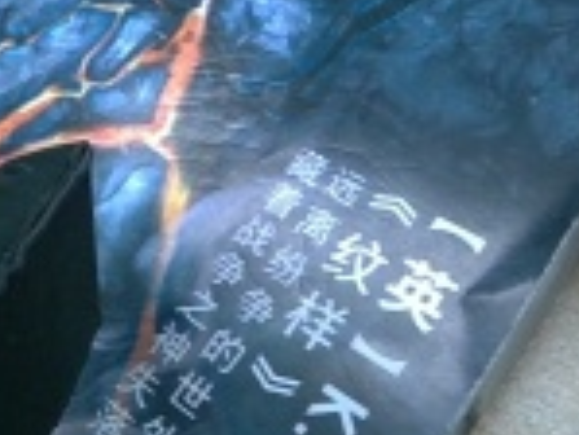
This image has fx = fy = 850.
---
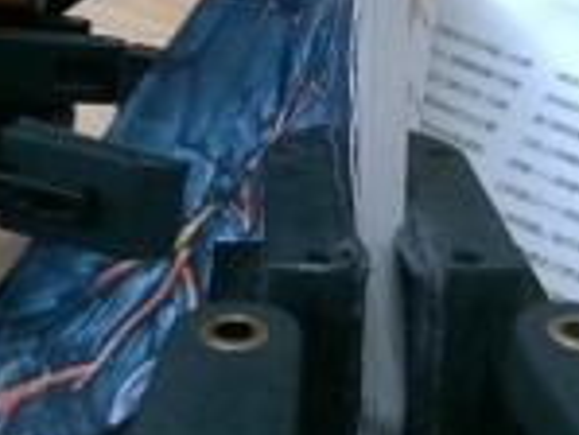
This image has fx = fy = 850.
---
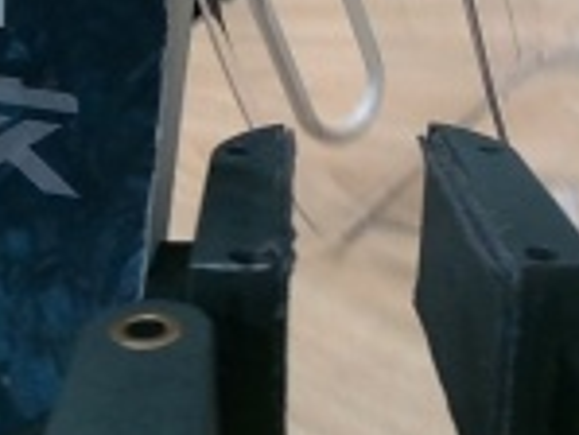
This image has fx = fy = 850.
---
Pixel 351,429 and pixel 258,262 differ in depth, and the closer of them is pixel 258,262.
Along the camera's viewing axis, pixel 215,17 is 10.0 inches out.
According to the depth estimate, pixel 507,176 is 3.6 inches from the camera.
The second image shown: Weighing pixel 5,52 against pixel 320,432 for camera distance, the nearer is pixel 320,432.
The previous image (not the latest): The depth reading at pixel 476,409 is 3.2 inches.
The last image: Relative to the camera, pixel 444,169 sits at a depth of 3.9 inches.
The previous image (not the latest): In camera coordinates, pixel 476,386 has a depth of 3.2 inches.
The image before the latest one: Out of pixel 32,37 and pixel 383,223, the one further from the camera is pixel 32,37.
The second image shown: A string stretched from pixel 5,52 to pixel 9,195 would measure 2.9 inches.
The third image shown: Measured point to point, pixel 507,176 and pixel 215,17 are 7.0 inches apart.
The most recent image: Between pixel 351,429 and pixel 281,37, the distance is 4.7 inches.
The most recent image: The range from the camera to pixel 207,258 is 3.1 inches.
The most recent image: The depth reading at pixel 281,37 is 10.5 inches.
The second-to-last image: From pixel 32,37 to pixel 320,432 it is 7.4 inches.
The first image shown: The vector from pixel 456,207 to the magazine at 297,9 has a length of 1.6 inches.
